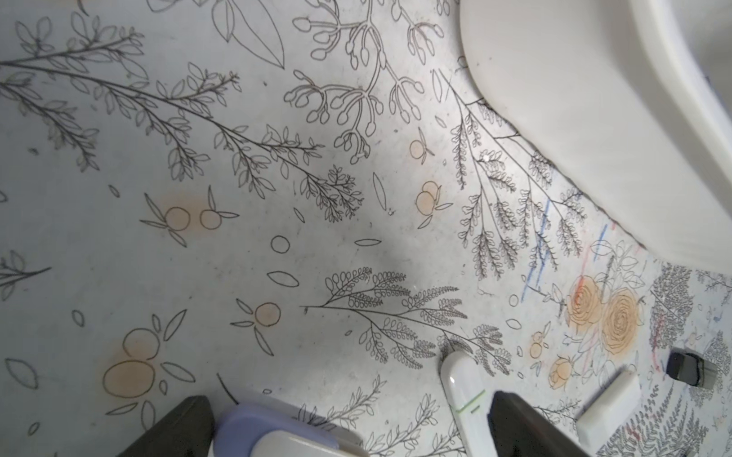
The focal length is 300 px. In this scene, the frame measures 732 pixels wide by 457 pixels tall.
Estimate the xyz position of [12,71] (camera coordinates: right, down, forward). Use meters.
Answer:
(-0.085, -0.035, 0.067)

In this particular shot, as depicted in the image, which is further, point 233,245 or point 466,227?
point 466,227

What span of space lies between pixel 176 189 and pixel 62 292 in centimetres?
3.8

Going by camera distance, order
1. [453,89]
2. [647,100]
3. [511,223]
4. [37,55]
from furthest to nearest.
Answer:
[511,223] > [453,89] > [647,100] > [37,55]

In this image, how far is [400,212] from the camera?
0.394ft

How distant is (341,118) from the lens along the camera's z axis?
0.348ft

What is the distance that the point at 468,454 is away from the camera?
0.147m

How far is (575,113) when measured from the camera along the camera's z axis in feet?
0.394

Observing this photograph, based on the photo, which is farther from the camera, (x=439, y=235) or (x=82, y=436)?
(x=439, y=235)

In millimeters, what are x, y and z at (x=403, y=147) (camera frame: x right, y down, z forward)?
(14, -29, 118)

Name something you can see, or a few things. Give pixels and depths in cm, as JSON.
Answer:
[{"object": "bench", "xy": [141, 245], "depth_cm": 8.1}, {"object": "lavender-and-white drive", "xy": [282, 449], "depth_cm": 10.0}]

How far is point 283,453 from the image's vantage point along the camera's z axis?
0.100 m

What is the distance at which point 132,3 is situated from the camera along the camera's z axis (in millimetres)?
77

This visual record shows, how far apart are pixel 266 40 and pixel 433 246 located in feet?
0.302

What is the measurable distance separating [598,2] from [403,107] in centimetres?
6.0

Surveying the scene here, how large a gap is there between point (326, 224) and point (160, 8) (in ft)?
0.243

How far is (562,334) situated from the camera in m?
0.173

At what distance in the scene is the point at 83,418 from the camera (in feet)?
0.249
